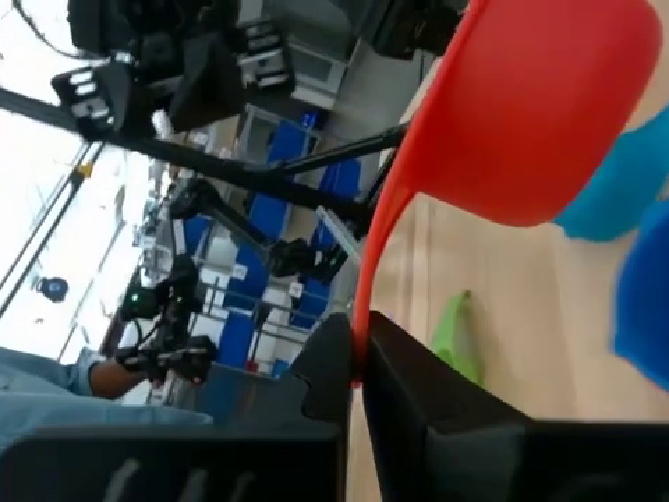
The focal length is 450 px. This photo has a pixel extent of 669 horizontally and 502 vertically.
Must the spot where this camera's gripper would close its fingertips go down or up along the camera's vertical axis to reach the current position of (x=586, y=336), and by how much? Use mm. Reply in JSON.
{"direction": "down", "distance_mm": 35}

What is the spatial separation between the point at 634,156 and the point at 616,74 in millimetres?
211

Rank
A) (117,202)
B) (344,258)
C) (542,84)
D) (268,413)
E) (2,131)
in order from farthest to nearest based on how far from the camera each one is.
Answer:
(117,202) > (2,131) > (344,258) > (542,84) > (268,413)

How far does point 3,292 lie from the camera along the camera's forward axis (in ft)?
9.892

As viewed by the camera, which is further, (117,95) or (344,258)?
(344,258)

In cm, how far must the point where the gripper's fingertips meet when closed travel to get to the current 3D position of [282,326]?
381.3

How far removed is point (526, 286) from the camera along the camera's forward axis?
0.368 meters

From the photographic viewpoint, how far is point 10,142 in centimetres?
321.5

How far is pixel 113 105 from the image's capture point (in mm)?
312

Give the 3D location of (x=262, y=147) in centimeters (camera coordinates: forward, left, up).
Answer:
(422.4, 67.9, 97.4)

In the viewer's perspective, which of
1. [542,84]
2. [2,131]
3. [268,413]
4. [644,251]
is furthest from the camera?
[2,131]

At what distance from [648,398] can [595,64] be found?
0.697 feet

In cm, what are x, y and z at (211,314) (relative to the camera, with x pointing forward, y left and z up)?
(368.6, 102.6, -52.6)

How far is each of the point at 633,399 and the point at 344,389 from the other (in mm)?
249

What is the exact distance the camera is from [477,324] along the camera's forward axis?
41.9 cm

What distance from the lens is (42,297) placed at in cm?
342.7

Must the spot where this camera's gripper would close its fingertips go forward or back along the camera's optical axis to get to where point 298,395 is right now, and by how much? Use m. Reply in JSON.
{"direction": "back", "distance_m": 0.044}

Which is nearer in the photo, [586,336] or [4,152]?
[586,336]

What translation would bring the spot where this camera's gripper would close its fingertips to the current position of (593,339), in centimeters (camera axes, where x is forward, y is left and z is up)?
(17.9, -15.6, -3.5)

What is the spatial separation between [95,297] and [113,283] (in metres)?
0.181

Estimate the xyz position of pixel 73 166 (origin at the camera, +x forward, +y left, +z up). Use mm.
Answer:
(3465, 2086, 673)

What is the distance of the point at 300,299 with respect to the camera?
12.940 ft

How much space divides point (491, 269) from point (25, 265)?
3631 millimetres

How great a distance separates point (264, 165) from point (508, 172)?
0.732 metres

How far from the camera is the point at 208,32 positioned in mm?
323

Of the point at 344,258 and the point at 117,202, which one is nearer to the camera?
the point at 344,258

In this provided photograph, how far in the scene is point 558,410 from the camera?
29.6 centimetres
